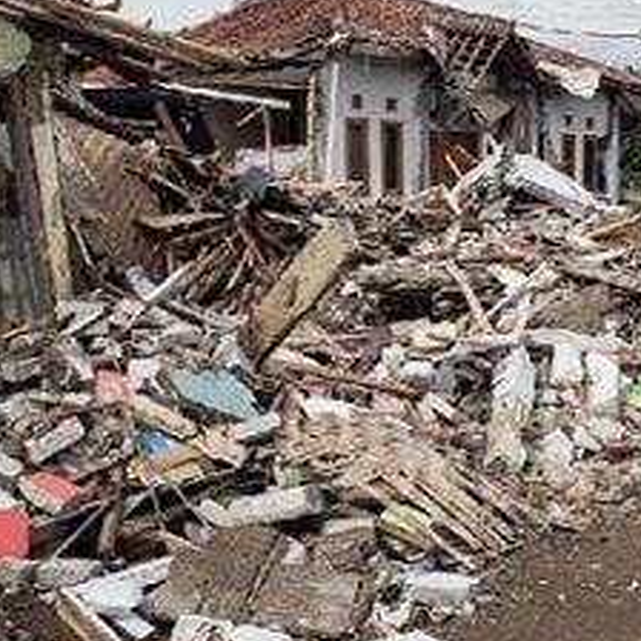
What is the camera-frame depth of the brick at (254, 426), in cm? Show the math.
Edges: (230, 437), (281, 419)
Physical size parallel to the image plane ~ 34.0 cm
Size in pixels = sqrt((281 - 230)**2 + (437 - 419)**2) = 54 px
Focal length ~ 1230 px
Depth = focal length * physical size / size in pixels = 1230 * 34.0 / 54 = 774.4 cm
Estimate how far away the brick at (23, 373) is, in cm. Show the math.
Edges: (0, 374), (42, 369)
Physical size parallel to the image plane ~ 27.6 cm
Size in pixels = sqrt((42 - 0)**2 + (374 - 369)**2) = 42 px
Depth = focal length * physical size / size in pixels = 1230 * 27.6 / 42 = 808.3 cm
